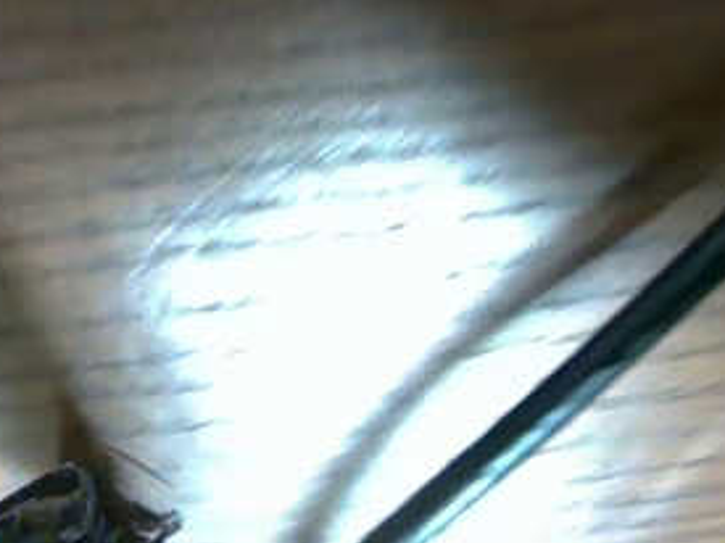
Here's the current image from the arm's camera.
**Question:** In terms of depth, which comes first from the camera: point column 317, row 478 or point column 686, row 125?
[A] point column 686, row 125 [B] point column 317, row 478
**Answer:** [A]

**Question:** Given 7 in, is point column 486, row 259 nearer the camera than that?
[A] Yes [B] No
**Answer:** [A]

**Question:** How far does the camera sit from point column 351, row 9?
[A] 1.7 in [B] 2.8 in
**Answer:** [B]

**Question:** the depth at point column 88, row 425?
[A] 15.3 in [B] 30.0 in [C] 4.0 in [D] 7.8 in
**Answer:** [C]

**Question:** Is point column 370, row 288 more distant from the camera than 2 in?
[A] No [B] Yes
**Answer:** [B]

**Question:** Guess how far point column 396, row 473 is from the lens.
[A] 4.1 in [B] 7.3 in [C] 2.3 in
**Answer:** [A]

